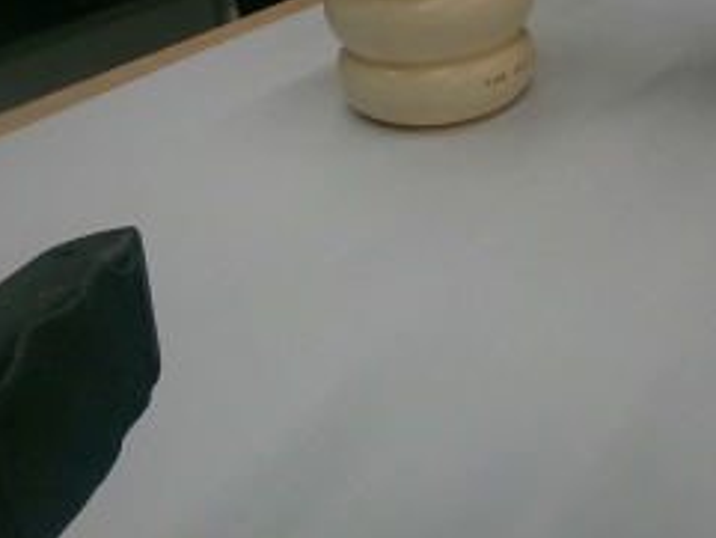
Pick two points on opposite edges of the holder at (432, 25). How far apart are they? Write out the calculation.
True size ~ 9.3 cm
Opposite edges: (331, 28), (527, 28)
Apparent size = 527 - 331 = 196 px
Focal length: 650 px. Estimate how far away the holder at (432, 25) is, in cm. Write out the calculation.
Depth = focal length * true size / apparent size = 650 * 9.3 / 196 = 30.8 cm
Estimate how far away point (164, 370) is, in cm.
21.3
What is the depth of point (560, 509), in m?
0.159
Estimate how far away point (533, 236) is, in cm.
24.7
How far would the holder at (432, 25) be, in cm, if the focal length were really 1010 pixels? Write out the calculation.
Depth = focal length * true size / apparent size = 1010 * 9.3 / 196 = 47.9 cm
